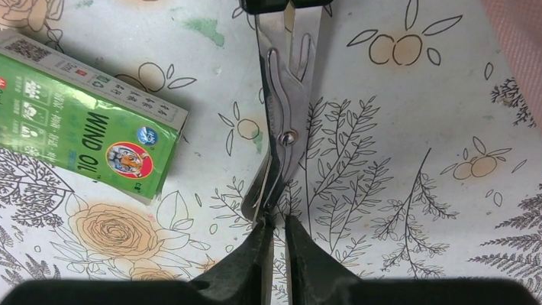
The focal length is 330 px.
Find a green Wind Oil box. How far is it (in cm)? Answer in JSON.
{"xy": [62, 114], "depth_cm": 9.8}
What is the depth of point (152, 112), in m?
0.103
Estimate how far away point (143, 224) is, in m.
0.154
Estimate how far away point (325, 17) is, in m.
0.096
